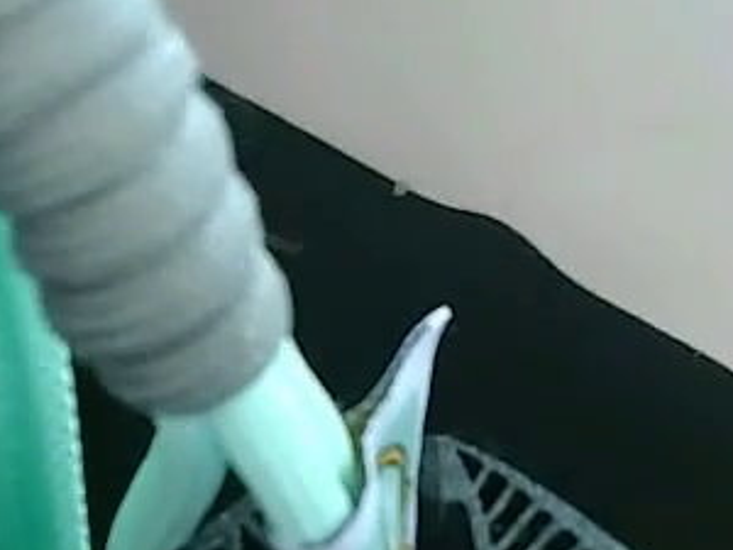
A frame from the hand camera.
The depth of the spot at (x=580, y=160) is 0.37 m.
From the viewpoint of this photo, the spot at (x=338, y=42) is 0.42 m away.
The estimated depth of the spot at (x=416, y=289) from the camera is 0.40 m.
